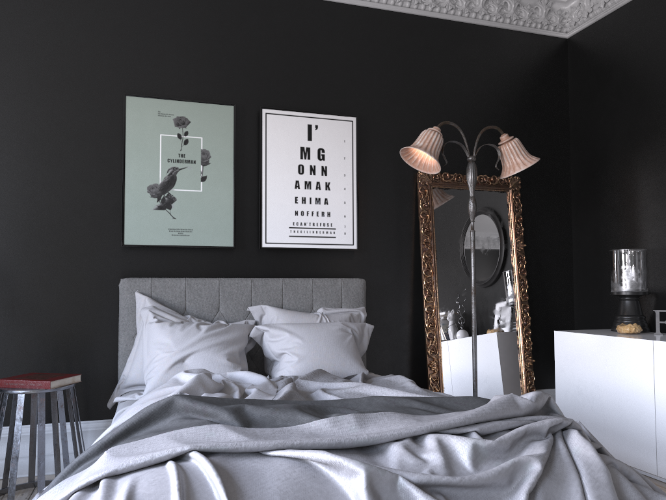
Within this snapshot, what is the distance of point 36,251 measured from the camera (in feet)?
12.7

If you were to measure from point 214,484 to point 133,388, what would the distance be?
2156 mm

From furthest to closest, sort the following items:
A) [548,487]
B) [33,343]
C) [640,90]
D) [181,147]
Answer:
[640,90]
[181,147]
[33,343]
[548,487]

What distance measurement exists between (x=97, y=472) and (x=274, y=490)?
56 centimetres

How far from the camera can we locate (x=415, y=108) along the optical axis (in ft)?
15.8

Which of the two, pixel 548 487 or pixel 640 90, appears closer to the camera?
pixel 548 487

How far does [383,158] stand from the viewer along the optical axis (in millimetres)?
4709

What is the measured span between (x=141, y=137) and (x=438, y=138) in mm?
2089

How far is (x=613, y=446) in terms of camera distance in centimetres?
392

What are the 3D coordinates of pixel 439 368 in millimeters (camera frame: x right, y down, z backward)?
(842, 843, -4566)

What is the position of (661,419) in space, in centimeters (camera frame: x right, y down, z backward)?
(203, 98, -356)

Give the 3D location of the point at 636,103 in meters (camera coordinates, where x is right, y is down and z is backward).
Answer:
(2.41, -1.26, -4.59)

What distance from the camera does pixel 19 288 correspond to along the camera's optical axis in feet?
12.6

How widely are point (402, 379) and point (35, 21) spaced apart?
11.2 ft

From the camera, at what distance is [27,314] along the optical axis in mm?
3850

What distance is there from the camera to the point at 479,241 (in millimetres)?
4864

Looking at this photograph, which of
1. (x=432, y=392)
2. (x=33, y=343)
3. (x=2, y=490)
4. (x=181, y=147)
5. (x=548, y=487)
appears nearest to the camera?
(x=548, y=487)

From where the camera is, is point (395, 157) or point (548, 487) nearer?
point (548, 487)

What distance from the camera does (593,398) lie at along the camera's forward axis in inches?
162

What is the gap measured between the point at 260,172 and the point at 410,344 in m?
1.82

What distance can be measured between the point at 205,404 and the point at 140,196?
2.33m

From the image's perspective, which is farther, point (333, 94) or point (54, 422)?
point (333, 94)

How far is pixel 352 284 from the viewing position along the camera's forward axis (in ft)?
14.5
